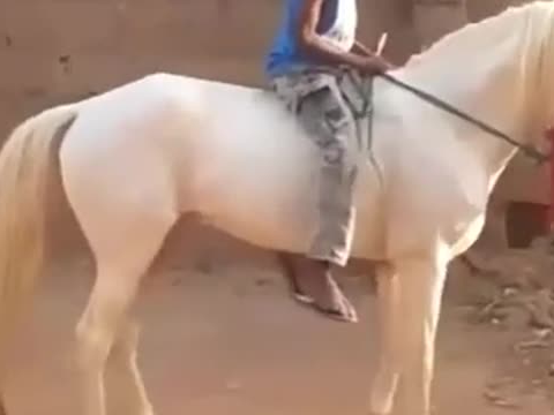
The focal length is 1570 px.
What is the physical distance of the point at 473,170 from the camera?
4.14 metres

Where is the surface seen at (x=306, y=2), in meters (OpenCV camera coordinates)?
(0.08, -0.53, 4.07)

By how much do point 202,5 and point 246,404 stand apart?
8.05 ft

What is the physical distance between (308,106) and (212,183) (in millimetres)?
323

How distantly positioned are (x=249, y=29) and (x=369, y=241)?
2809 millimetres

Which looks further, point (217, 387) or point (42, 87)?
point (42, 87)

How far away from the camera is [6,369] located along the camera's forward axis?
4242 mm

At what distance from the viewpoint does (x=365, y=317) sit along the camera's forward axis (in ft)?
19.7

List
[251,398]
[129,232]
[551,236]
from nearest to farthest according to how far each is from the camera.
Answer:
[129,232], [251,398], [551,236]

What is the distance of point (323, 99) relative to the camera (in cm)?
412

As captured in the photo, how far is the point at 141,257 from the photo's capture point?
4093 millimetres

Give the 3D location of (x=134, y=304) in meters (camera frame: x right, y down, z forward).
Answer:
(-0.38, 0.26, 4.19)

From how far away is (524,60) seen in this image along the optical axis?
4068 mm

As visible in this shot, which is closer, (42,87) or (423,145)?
(423,145)

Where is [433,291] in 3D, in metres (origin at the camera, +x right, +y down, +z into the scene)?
(0.41, 0.22, 4.12)

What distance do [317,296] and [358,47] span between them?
0.71 meters

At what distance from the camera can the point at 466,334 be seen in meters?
5.81

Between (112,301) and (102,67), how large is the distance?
2.93 m

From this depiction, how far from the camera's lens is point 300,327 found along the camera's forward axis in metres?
5.87

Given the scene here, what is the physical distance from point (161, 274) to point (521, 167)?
2.57 m

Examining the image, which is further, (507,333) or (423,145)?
(507,333)

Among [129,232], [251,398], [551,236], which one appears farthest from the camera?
[551,236]

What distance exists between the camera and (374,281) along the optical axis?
6372 millimetres
